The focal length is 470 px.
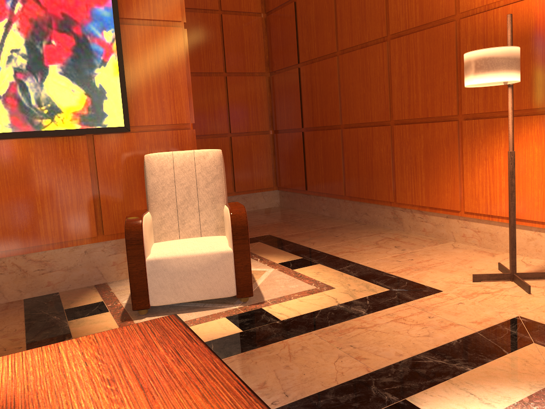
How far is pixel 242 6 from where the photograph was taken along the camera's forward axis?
630 cm

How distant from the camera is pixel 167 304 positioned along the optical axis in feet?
9.41

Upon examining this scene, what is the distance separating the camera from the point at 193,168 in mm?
3254

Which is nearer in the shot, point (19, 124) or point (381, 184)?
point (19, 124)

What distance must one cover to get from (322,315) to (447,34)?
8.48 ft

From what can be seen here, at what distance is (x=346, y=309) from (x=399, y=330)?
1.33 ft

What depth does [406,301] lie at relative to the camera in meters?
2.79

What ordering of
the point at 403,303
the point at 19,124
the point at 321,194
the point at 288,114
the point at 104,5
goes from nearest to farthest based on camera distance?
the point at 403,303 → the point at 19,124 → the point at 104,5 → the point at 321,194 → the point at 288,114

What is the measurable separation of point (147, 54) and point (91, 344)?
2827 mm

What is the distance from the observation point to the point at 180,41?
3723 mm

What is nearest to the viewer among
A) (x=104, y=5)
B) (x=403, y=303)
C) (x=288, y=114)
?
(x=403, y=303)

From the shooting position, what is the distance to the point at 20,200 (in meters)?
3.26

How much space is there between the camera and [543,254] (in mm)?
3419

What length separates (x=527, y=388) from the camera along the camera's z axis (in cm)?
182

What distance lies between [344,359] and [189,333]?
1131 mm

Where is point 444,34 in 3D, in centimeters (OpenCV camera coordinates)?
(142, -125, 390)

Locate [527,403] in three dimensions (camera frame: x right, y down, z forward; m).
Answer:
(0.93, 0.80, 1.72)

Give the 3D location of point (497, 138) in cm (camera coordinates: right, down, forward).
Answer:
(171, -36, 358)

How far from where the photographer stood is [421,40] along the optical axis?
162 inches

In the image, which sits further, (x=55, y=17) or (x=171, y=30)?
(x=171, y=30)

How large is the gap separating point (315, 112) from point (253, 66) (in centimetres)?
131

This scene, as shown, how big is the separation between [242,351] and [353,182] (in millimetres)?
3184

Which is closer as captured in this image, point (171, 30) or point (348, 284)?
point (348, 284)
